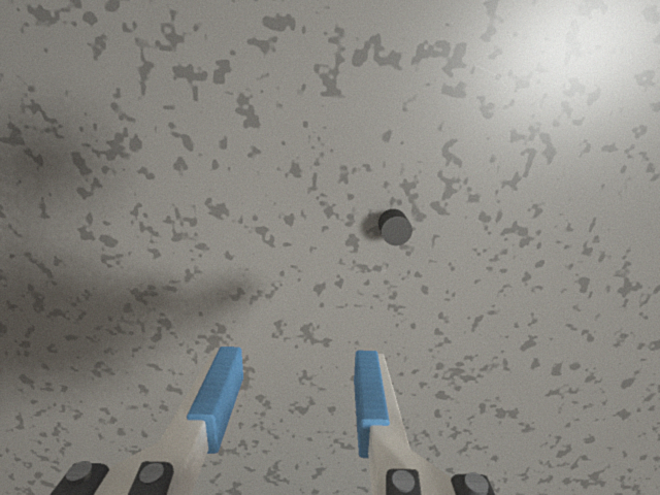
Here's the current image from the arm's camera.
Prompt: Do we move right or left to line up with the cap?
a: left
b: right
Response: b

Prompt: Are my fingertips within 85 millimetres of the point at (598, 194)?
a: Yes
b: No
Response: b

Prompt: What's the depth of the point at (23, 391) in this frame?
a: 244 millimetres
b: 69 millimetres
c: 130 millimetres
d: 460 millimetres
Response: a

